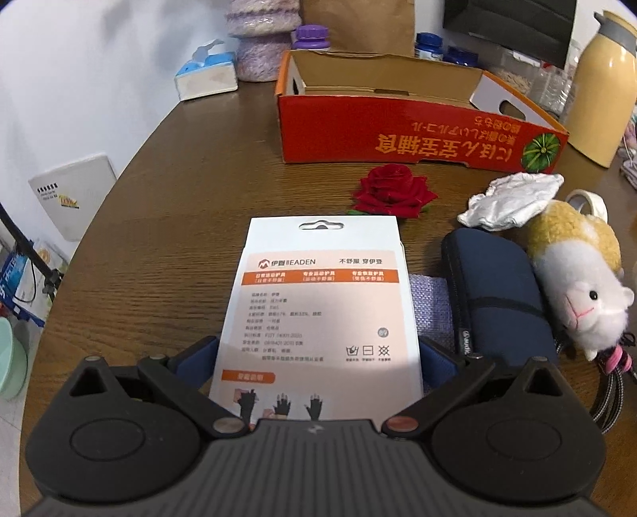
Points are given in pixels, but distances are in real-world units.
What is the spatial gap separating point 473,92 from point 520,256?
0.389 m

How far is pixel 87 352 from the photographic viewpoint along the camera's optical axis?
151 millimetres

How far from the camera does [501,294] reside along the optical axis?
5.34 inches

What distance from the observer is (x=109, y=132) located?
1.903ft

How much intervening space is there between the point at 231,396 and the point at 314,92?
421 mm

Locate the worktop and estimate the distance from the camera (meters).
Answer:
[179,199], 0.242 meters

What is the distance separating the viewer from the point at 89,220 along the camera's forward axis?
2.624ft

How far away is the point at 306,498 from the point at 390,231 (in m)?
0.152

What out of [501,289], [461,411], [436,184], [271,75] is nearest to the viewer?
[461,411]

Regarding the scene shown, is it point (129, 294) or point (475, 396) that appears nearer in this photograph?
point (475, 396)

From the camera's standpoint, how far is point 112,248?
20.7 centimetres

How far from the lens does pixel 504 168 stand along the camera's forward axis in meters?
0.266

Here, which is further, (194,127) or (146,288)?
(194,127)

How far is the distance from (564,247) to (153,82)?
757mm

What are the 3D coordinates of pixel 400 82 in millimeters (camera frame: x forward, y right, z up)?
(389, 130, 286)

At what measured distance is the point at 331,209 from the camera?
0.227 meters

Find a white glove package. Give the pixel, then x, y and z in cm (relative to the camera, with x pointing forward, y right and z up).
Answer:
[319,306], at (14.1, 0.1, -2.0)

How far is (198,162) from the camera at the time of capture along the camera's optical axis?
0.910 feet

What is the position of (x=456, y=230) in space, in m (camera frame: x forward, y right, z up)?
(0.176, 0.090, 0.022)
